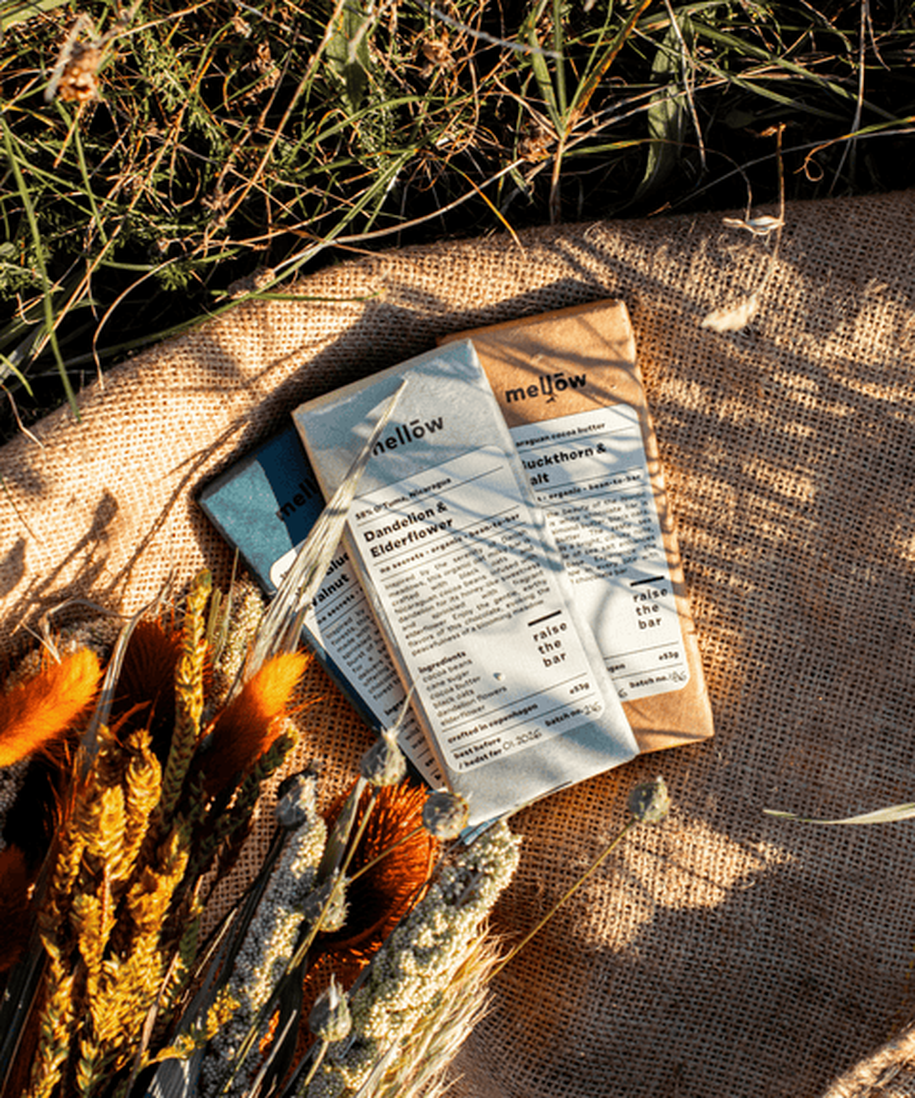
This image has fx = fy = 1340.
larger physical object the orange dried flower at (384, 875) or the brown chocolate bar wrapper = The brown chocolate bar wrapper.
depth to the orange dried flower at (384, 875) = 423mm.
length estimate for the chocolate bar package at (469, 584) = 162mm.
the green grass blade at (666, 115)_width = 14mm.
